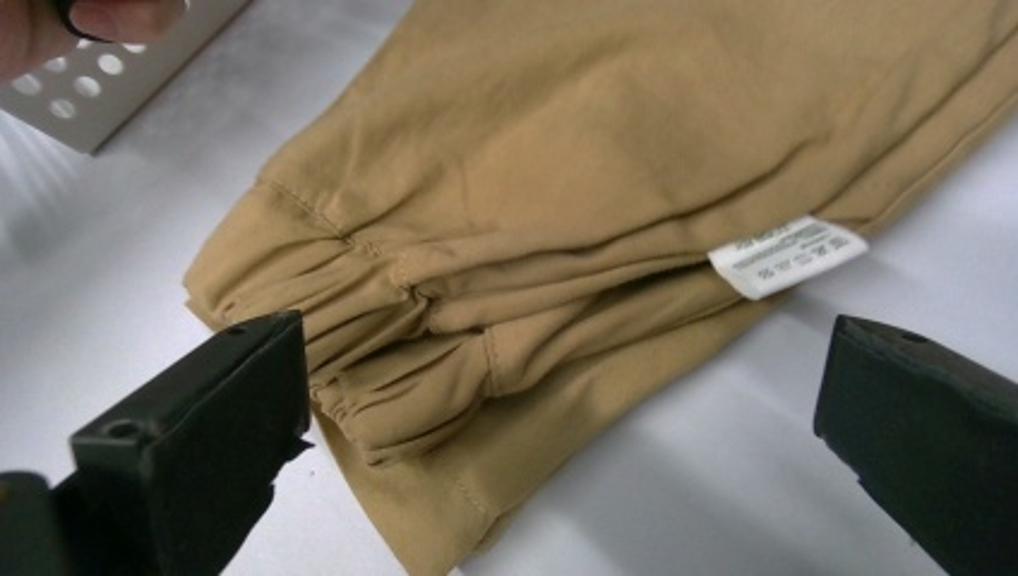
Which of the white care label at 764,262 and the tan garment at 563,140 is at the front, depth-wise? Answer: white care label
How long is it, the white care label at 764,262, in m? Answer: 0.027
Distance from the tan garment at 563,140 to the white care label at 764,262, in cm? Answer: 6.1
